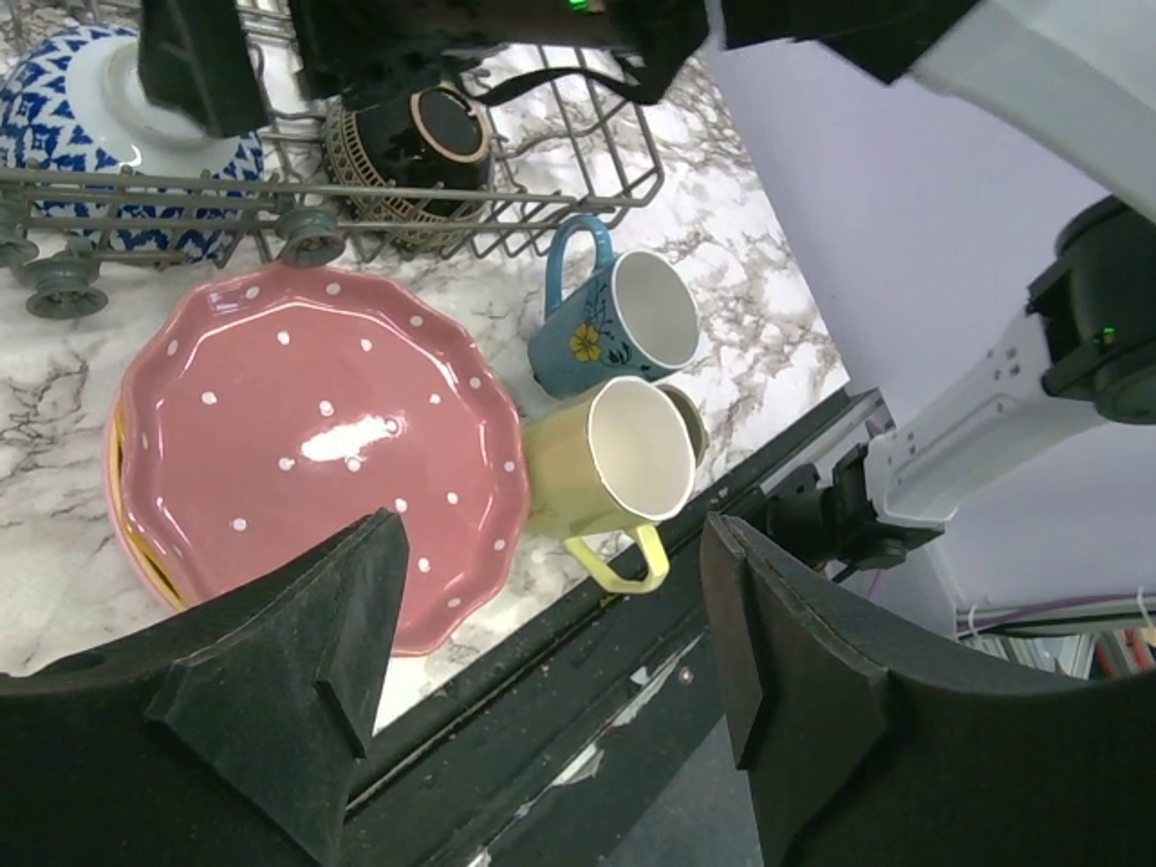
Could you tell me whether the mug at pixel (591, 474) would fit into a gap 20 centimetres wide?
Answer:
yep
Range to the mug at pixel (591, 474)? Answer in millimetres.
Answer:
Looks like 369 millimetres.
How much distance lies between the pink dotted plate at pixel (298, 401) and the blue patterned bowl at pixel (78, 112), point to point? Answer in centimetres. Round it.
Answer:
That's roughly 15 centimetres.
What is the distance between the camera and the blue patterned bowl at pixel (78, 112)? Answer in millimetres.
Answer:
The depth is 301 millimetres.
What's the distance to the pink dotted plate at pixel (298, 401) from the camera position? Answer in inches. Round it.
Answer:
Its depth is about 13 inches.
